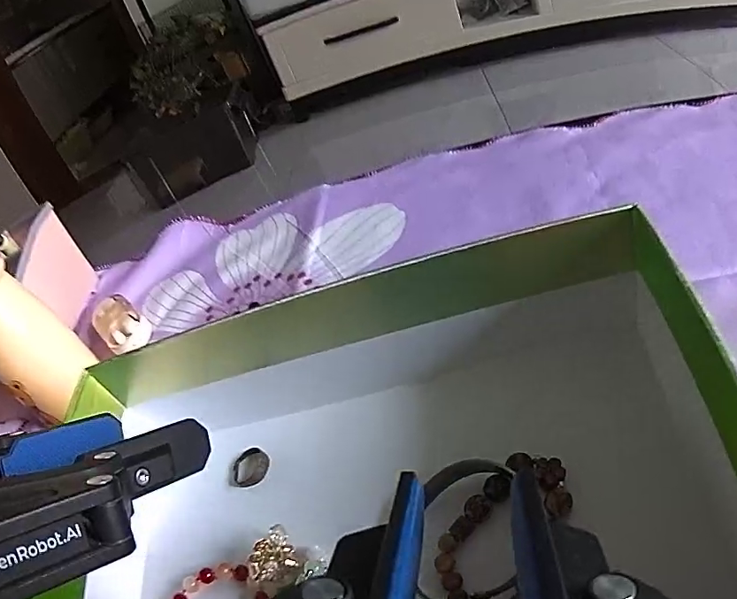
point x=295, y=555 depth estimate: 8.4 in
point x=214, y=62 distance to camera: 66.8 in
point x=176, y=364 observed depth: 9.9 in
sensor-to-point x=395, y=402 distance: 10.2 in
